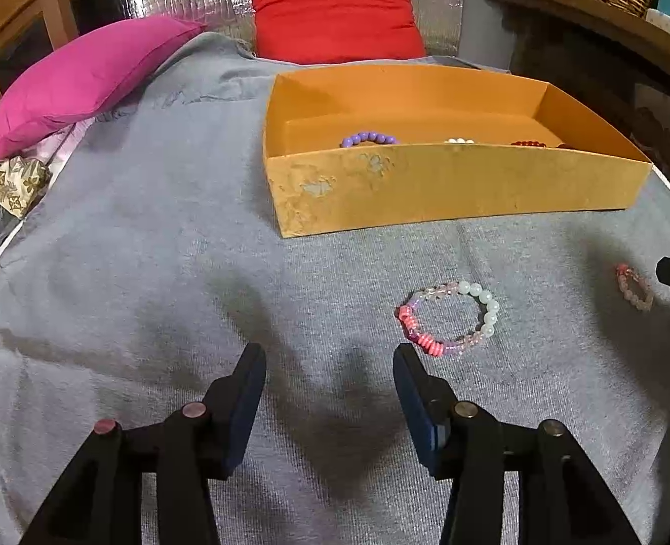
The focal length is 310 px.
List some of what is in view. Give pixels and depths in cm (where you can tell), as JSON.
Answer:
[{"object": "orange cardboard box", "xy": [455, 186], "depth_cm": 18.4}, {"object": "red cushion", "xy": [333, 9], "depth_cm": 53.4}, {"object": "magenta cushion", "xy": [83, 81]}, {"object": "purple bead bracelet", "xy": [365, 137]}]

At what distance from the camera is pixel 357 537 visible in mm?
102

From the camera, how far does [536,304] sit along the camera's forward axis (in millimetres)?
164

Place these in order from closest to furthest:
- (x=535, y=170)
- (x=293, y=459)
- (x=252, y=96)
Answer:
1. (x=293, y=459)
2. (x=535, y=170)
3. (x=252, y=96)

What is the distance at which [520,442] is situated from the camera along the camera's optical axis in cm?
6.6

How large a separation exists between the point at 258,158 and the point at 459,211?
7.50 inches

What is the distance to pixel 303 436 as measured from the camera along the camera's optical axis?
0.134m

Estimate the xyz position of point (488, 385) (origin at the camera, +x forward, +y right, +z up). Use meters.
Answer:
(0.140, 0.080, -0.058)

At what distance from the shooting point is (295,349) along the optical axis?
0.534 ft

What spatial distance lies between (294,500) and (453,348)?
11.0 centimetres

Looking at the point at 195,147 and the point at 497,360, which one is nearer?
the point at 497,360

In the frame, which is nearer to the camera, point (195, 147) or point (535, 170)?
point (535, 170)

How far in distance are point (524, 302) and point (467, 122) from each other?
0.811 ft

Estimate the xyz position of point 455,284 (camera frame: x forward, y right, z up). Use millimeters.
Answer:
(174, 71, -7)

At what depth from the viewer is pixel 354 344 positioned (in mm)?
161

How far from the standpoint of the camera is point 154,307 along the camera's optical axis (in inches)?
7.19

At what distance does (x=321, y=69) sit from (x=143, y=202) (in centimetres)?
23.0

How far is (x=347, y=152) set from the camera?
0.524 ft
